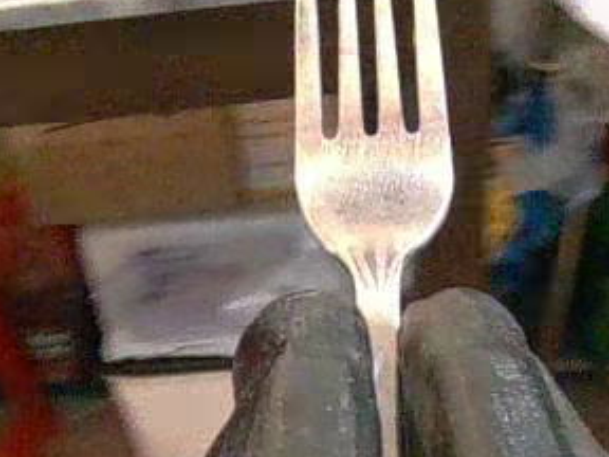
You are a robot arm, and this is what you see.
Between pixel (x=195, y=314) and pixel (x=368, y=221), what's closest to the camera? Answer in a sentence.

Pixel (x=368, y=221) is closest.

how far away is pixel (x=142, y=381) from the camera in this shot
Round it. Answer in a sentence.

It's about 42 inches away.

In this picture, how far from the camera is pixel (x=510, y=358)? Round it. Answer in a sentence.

Pixel (x=510, y=358) sits about 3 inches away.

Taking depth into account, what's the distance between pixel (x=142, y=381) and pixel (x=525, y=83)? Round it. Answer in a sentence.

It's about 24 inches.

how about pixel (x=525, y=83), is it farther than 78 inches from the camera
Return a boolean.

false

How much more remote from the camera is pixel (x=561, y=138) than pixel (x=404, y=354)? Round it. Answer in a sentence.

It's 36 inches deeper.

